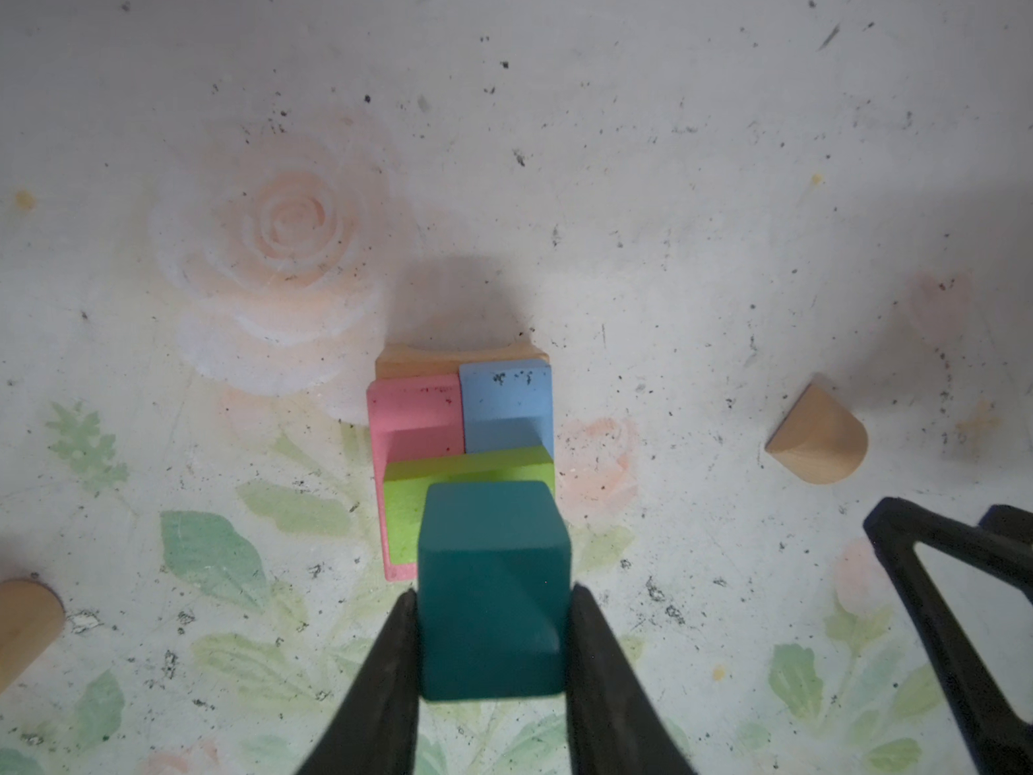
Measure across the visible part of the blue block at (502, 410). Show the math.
True size ~ 2.8 cm
Opposite edges: (463, 413), (552, 407)
Apparent size = sqrt((552 - 463)**2 + (413 - 407)**2) = 89 px
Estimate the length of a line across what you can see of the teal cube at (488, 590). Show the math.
True size ~ 2.8 cm
Opposite edges: (417, 590), (570, 590)
Apparent size = 570 - 417 = 153 px
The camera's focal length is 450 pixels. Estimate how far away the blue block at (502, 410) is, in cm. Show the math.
Depth = focal length * true size / apparent size = 450 * 2.8 / 89 = 14.2 cm
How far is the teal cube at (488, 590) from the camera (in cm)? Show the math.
Depth = focal length * true size / apparent size = 450 * 2.8 / 153 = 8.2 cm
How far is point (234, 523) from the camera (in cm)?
18.0
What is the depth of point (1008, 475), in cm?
22.9
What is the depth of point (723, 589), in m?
0.218
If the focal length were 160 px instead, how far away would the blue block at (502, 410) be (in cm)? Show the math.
Depth = focal length * true size / apparent size = 160 * 2.8 / 89 = 5.0 cm
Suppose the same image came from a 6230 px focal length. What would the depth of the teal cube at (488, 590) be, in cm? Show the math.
Depth = focal length * true size / apparent size = 6230 * 2.8 / 153 = 114.0 cm
